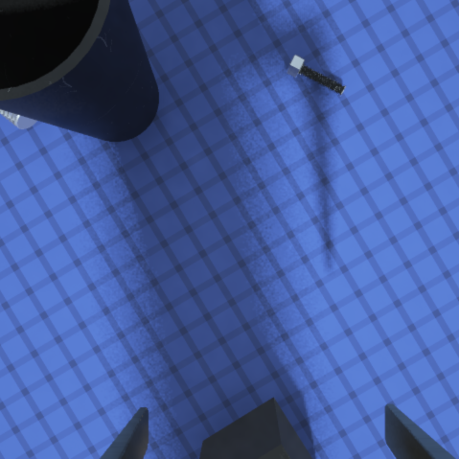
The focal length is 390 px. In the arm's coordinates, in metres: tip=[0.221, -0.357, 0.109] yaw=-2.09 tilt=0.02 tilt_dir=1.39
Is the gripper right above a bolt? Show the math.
Bolt: at (311, 74)
Spot straight below the gripper: (260, 363)
Offset right in the image ≈ 0.027 m
Offset up in the image ≈ 0.151 m
Image right, in the arm's axes = (cos(yaw), sin(yaw)) = (cos(-2.09), sin(-2.09)) = (-0.496, -0.868)
Image up, in the arm's axes = (-sin(yaw), cos(yaw)) = (0.868, -0.496)
Move = offset right × image right + offset up × image up = 0.027 × (-0.496, -0.868) + 0.151 × (0.868, -0.496) = (0.118, -0.098) m
Target = tip + move = (0.221, -0.357) + (0.118, -0.098) = (0.339, -0.455) m
Length of the move = √(0.118² + (-0.098)²) = 0.153 m
Lined up (within 0.02 m)? 0.153 ≥ 0.02, so no
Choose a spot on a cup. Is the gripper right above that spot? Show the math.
Cup: at (34, 46)
Spot straight below the gripper: (260, 363)
Offset right in the image ≈ -0.098 m
Offset up in the image ≈ 0.151 m
Image right, in the arm's axes = (cos(yaw), sin(yaw)) = (cos(-2.09), sin(-2.09)) = (-0.496, -0.868)
Image up, in the arm's axes = (-sin(yaw), cos(yaw)) = (0.868, -0.496)
Move = offset right × image right + offset up × image up = -0.098 × (-0.496, -0.868) + 0.151 × (0.868, -0.496) = (0.180, 0.010) m
Target = tip + move = (0.221, -0.357) + (0.180, 0.010) = (0.401, -0.347) m
Length of the move = √(0.180² + 0.010²) = 0.180 m
Lined up (within 0.02 m)? 0.180 ≥ 0.02, so no
